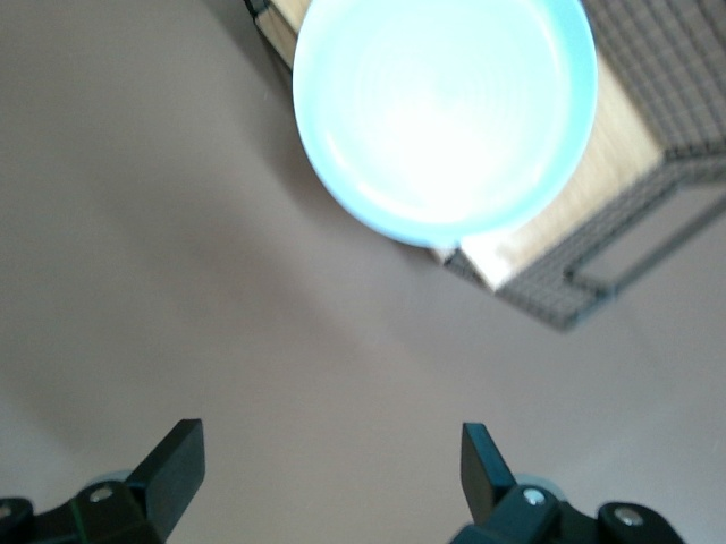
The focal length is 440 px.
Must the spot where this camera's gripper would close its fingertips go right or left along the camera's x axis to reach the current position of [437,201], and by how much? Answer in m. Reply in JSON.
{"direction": "right", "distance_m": 0.057}

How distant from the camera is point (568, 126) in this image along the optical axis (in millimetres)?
276

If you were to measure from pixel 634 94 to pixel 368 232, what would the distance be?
252mm

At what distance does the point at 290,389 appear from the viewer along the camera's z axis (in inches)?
18.54

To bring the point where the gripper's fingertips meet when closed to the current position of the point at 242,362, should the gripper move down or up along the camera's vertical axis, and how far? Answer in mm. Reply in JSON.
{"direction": "down", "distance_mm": 34}

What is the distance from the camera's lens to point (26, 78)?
40.7cm

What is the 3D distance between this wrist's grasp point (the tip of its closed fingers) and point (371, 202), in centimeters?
15.6

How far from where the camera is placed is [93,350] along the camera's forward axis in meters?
0.448

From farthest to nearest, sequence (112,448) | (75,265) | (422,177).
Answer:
1. (112,448)
2. (75,265)
3. (422,177)

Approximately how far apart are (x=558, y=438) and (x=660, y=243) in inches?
9.71

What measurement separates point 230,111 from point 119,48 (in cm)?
11.5

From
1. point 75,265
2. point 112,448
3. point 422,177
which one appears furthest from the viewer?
point 112,448

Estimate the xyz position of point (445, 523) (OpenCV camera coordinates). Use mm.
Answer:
(93, 291, 509)

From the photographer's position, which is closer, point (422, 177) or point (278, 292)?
point (422, 177)

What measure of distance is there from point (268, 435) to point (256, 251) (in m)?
0.202

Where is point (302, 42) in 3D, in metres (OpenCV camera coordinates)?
(-0.037, -0.136, 0.256)

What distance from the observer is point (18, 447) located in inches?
17.99

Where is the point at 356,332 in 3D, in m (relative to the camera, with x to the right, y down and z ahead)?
(-0.010, 0.063, 0.467)

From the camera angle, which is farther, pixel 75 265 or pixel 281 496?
pixel 281 496

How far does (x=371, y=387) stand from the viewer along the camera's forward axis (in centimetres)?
47.7

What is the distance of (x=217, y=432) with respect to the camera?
1.548 ft

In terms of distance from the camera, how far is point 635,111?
11.63 inches

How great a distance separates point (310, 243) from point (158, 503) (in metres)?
0.345

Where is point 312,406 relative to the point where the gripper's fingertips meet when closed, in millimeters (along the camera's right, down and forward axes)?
(-47, 84, 312)

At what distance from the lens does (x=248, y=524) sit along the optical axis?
49.1 centimetres

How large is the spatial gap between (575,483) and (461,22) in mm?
508

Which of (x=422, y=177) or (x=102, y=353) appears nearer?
(x=422, y=177)
